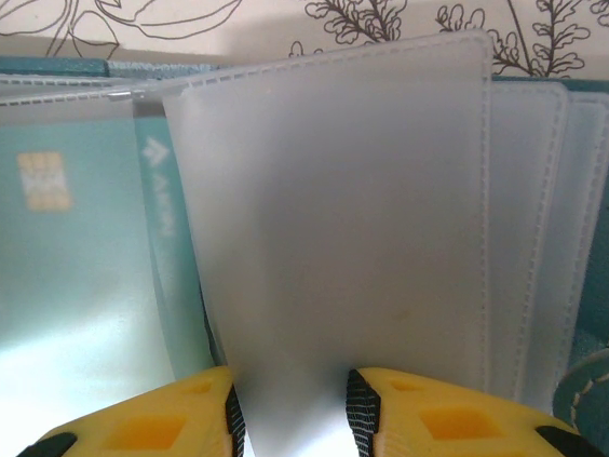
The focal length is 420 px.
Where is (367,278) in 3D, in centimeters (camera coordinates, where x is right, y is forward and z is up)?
(1.1, 7.6, -0.9)

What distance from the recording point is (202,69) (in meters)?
0.078

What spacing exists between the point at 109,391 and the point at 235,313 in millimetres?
36

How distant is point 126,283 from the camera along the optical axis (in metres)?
0.081

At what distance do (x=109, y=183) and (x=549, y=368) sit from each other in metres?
0.091

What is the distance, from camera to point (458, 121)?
66 mm

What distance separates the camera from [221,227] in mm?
74

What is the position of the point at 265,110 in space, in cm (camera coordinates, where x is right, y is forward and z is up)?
(-0.6, 6.6, 1.9)

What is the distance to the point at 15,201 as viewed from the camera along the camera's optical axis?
76 millimetres

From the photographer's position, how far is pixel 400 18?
0.240 ft

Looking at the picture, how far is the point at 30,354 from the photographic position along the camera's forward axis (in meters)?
0.086

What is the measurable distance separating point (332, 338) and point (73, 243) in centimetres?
5.2

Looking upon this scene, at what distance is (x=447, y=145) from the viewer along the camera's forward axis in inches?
2.64

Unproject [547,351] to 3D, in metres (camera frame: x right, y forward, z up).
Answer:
(0.047, 0.081, -0.024)

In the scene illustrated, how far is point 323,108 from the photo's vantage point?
2.58 inches

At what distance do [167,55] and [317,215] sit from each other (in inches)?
1.63

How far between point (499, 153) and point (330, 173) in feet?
0.089

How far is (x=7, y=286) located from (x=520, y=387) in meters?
0.103
